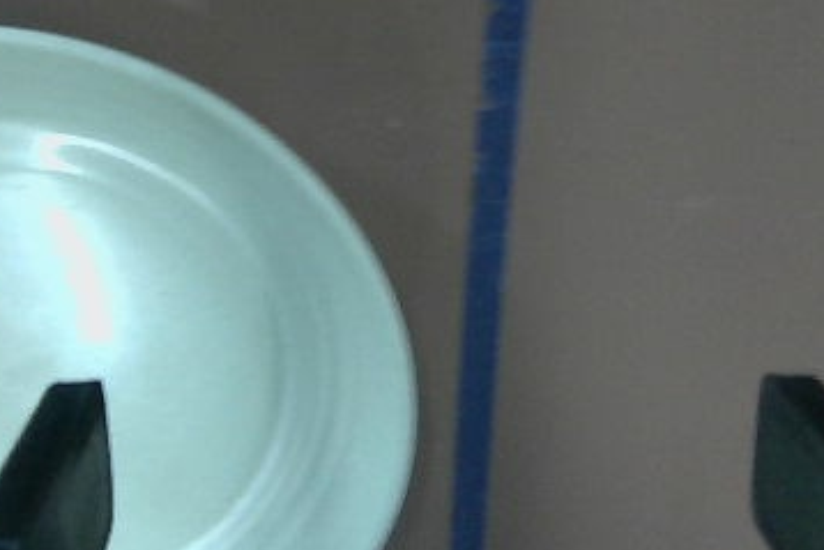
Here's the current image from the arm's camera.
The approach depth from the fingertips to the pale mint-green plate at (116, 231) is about 0.090 metres.
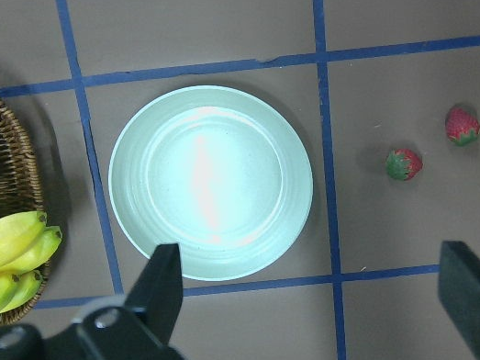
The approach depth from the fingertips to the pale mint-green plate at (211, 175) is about 0.269 metres.
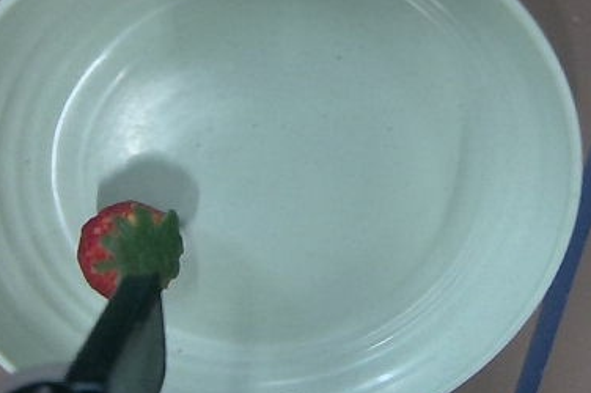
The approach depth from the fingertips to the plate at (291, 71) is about 0.073 metres.
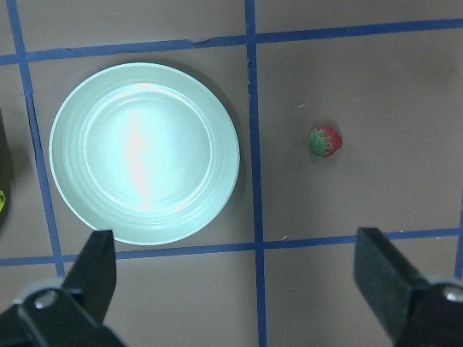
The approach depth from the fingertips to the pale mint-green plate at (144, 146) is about 0.272 metres.
